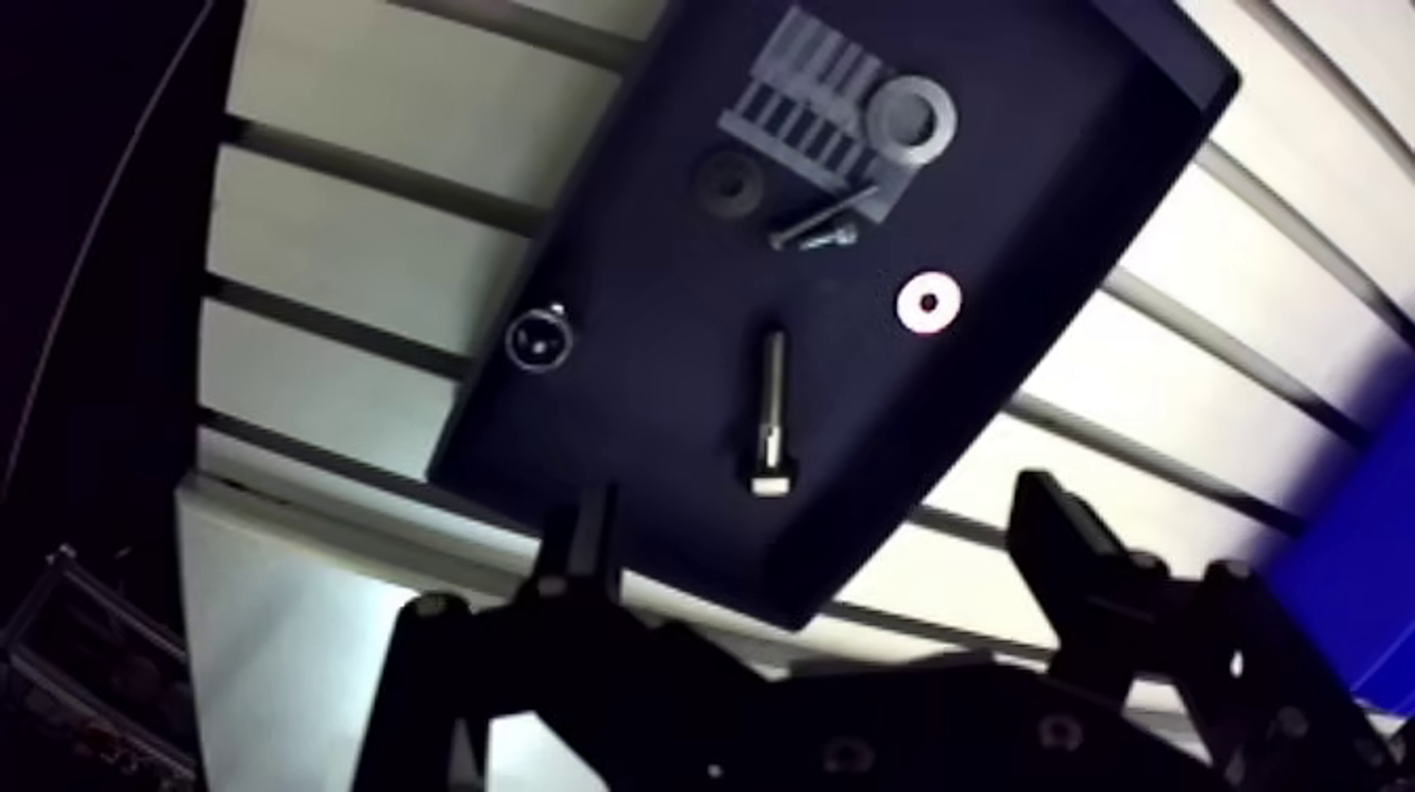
1. is the washer at column 925, row 306 thinner than 0.81 cm across
True or false?
False.
2. how far is the long bolt at column 773, row 411 from the short screw at column 843, row 236 in real life
Tell me briefly.
Around 5.2 cm.
3. How far into the scene is the washer at column 925, row 306, counting from the camera? Answer in a sentence.
The depth is 21.5 cm.
